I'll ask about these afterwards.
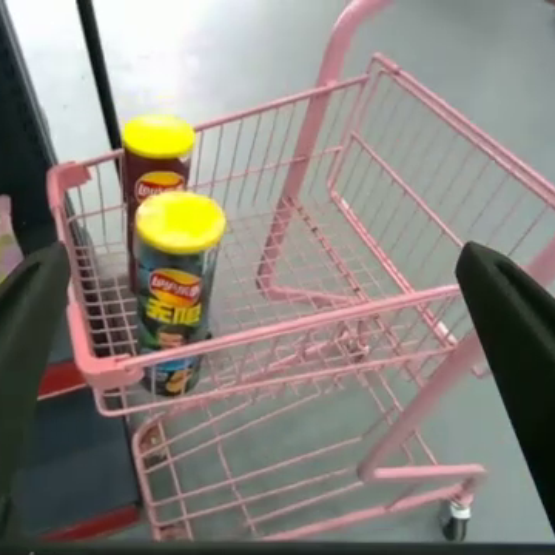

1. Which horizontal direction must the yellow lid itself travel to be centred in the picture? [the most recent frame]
Right.
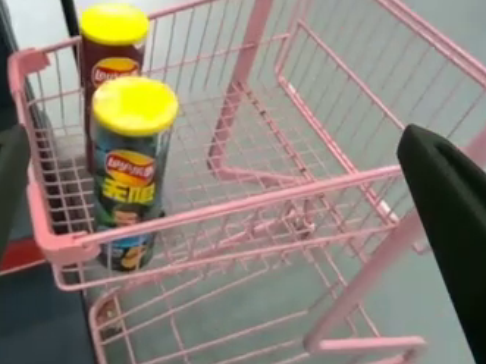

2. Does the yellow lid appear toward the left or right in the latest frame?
Left.
